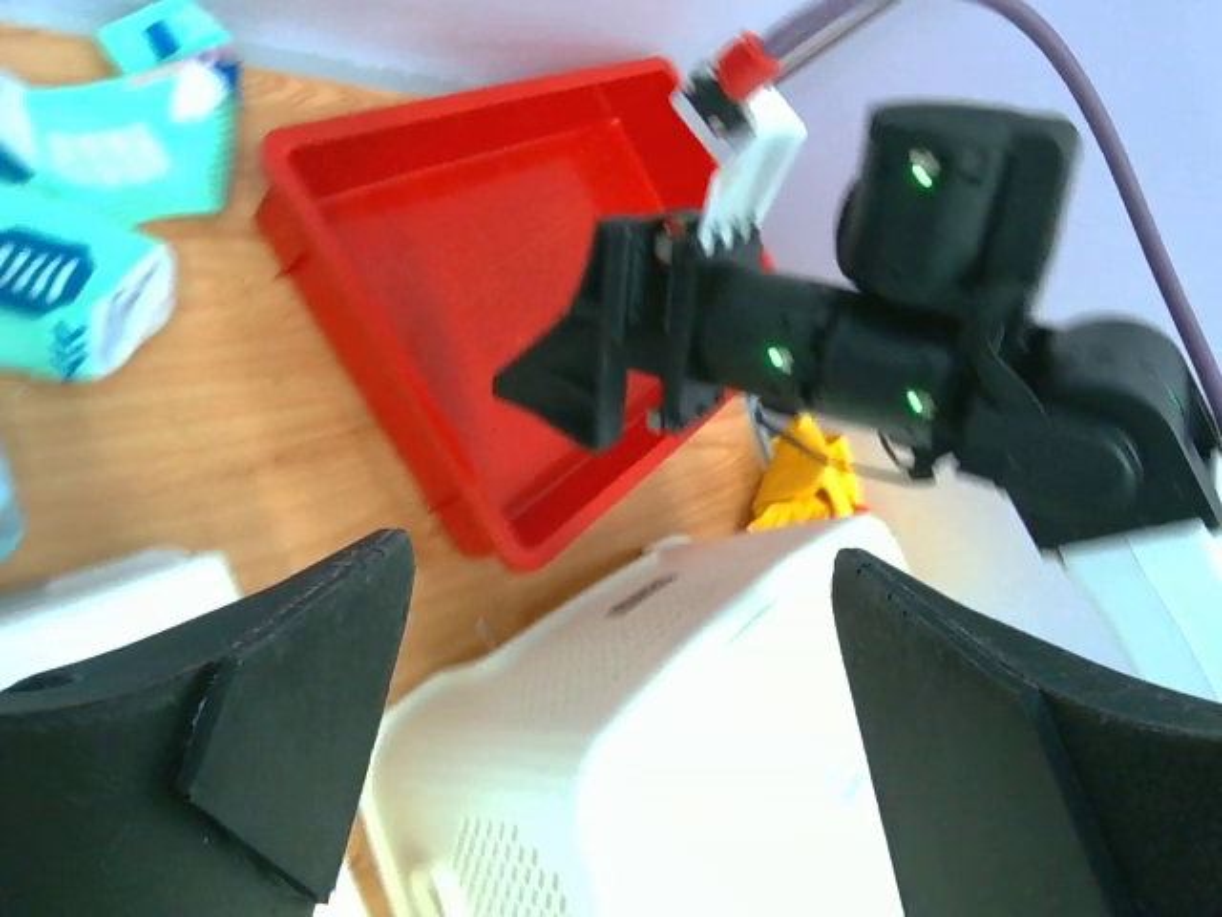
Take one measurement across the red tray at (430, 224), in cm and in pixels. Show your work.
Physical size ≈ 32.0 cm
Edges: (467, 94), (553, 554)
Size in pixels = √((553 - 467)² + (554 - 94)²) = 468 px
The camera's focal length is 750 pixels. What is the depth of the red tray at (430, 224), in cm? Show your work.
Depth = focal length × physical size / size in pixels = 750 × 32.0 / 468 = 51.3 cm
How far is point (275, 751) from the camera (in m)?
0.093
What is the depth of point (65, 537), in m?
0.364
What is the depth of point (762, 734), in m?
0.389
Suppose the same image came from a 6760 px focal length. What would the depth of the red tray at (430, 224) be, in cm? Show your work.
Depth = focal length × physical size / size in pixels = 6760 × 32.0 / 468 = 462.2 cm
